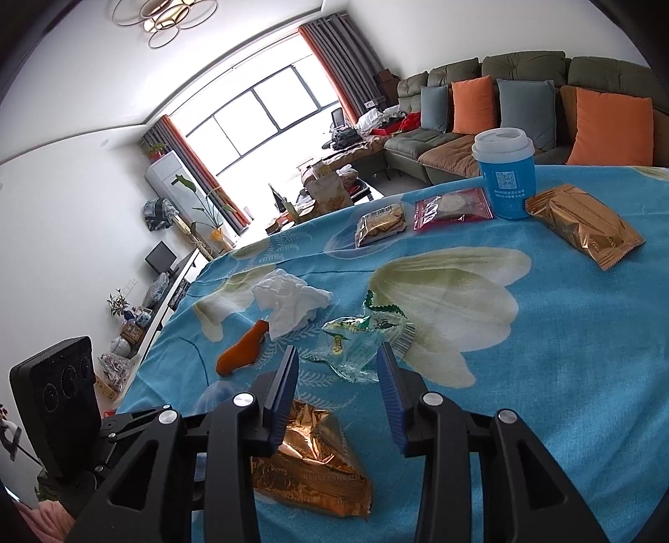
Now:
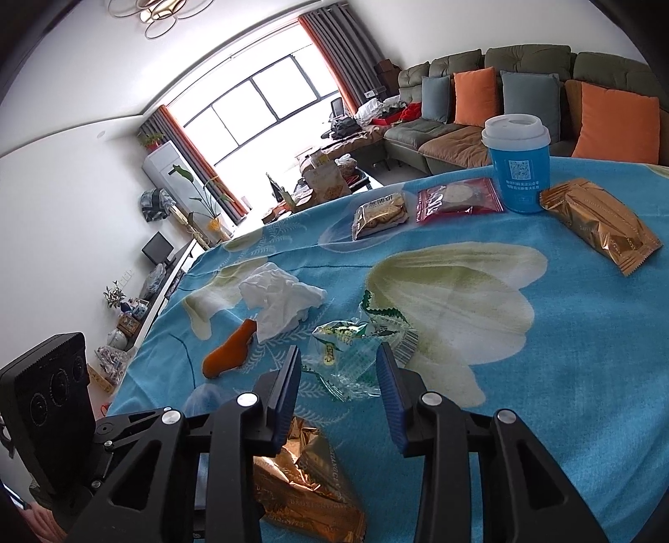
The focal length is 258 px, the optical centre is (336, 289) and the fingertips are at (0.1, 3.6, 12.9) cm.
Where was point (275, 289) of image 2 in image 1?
[286, 292]
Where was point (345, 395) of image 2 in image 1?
[353, 378]
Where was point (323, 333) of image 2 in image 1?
[331, 327]
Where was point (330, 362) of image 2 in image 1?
[338, 351]
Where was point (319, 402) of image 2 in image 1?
[328, 391]
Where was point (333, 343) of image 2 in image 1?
[341, 335]
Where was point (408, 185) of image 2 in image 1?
[406, 196]
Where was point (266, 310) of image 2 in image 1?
[277, 312]
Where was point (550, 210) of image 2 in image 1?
[535, 216]
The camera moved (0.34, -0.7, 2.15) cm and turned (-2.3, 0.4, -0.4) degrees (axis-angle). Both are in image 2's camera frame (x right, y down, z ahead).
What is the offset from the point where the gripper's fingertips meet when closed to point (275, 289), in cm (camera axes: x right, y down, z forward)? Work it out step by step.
In image 1: (286, 292)
Lens distortion: small
With the camera's turn undone = (286, 292) rotated by (2.3, -0.4, 0.4) degrees = (284, 281)
Parallax in x = 284 - 275 = 9 px, too small to triangulate
Depth by eye: about 21.2 cm
Right of the camera = (x - centre x) * depth / focal length = (275 - 336) * 21.2 / 258 = -5.0 cm
Down from the camera = (y - centre y) * depth / focal length = (289 - 289) * 21.2 / 258 = 0.0 cm
From the fingertips = (right, down, depth) - fingertips = (-5.0, 0.0, 21.2) - (0.1, 3.6, 12.9) = (-5.1, -3.6, 8.3) cm
Between the fingers? no
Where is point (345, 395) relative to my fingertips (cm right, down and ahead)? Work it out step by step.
In image 1: (353, 378)
Lens distortion: small
With the camera's turn undone = (353, 378) rotated by (2.3, -0.4, 0.4) degrees = (350, 367)
Parallax in y = 367 - 395 = -28 px
Pixels from centre = 367 - 289 = 78 px
Depth = (focal length * move down - pixels from centre * move ahead) / parallax = (258 * (-0.7) - 78 * 2.15) / (-28) = (-180.6 - 167.7) / (-28) = -348.3 / (-28) = 12.4 cm
Right of the camera: about 0.5 cm
Down from the camera: about 5.5 cm
From the fingertips = (right, down, depth) - fingertips = (0.5, 5.5, 12.4) - (0.1, 3.6, 12.9) = (0.4, 1.9, -0.5) cm
Between the fingers? maybe
